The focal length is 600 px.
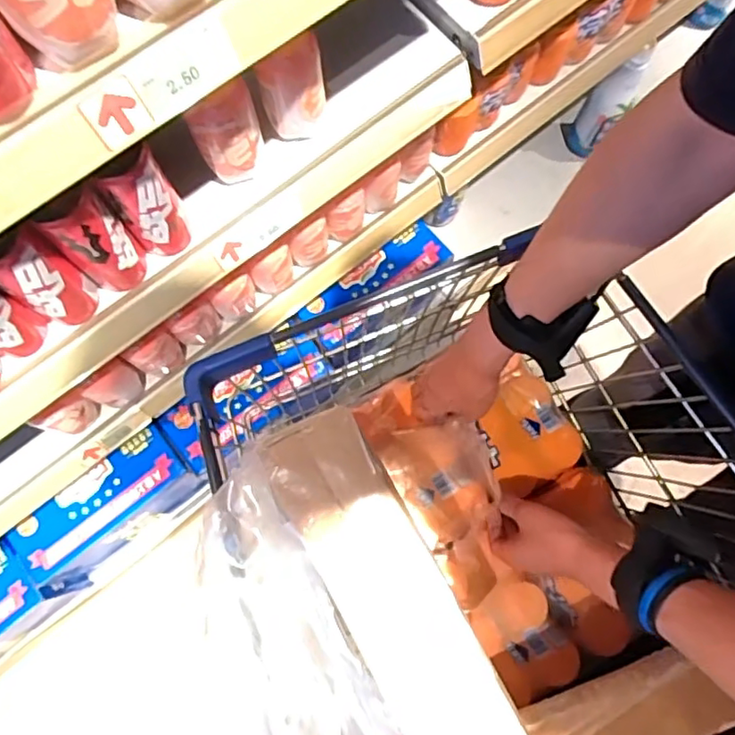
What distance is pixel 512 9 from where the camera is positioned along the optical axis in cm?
65.6

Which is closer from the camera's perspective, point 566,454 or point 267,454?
point 267,454

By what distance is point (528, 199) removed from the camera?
1277 mm

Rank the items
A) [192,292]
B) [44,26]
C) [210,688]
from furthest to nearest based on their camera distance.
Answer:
[210,688] > [192,292] > [44,26]

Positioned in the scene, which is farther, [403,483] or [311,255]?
[311,255]

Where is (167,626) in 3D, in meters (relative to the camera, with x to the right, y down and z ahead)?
(-0.420, 0.544, 1.263)

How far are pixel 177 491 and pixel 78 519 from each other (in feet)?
0.51

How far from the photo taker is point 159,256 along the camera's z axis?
62.1cm

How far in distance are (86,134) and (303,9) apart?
0.573 feet

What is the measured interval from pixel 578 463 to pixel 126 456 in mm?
694

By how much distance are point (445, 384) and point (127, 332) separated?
0.34 m

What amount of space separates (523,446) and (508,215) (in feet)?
2.39

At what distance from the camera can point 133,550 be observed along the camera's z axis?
1126 mm

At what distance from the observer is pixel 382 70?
0.67m

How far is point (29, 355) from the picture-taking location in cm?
58.9

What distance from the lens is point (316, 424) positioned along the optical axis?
42.0 cm

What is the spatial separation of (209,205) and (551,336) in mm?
370

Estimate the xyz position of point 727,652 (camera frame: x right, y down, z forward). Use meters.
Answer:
(0.235, 0.186, 0.393)

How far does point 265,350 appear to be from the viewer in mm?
512

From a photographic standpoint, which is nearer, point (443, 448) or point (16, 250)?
point (16, 250)

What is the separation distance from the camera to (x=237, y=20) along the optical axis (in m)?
0.41

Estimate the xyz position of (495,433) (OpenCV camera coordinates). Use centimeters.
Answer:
(14.9, 7.7, 70.0)

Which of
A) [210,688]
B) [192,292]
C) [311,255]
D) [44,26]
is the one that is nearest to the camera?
[44,26]
